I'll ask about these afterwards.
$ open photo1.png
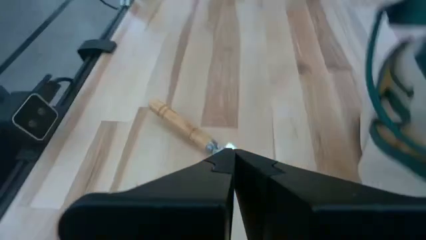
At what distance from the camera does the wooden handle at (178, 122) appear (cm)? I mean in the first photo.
approximately 25.2 cm
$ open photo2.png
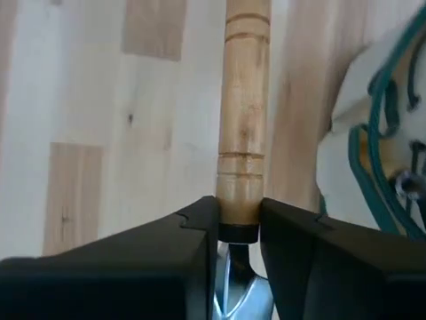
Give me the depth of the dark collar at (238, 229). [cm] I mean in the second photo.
approximately 9.4 cm
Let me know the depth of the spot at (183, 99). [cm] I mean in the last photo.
approximately 23.5 cm
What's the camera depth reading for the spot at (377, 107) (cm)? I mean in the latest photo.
approximately 17.0 cm
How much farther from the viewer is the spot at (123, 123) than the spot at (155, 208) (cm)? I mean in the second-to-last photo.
approximately 24.3 cm
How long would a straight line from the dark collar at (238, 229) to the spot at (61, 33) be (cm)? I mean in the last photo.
approximately 20.4 cm
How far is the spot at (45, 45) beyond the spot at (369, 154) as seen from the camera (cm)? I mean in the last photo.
approximately 4.4 cm
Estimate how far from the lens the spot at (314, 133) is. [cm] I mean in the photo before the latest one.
approximately 26.1 cm
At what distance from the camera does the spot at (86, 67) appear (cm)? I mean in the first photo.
approximately 34.3 cm
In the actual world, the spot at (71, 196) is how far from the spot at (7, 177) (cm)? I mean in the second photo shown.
approximately 4.6 cm
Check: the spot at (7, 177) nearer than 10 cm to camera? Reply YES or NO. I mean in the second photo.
NO
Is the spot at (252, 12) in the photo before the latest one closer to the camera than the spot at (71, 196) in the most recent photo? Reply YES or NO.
NO
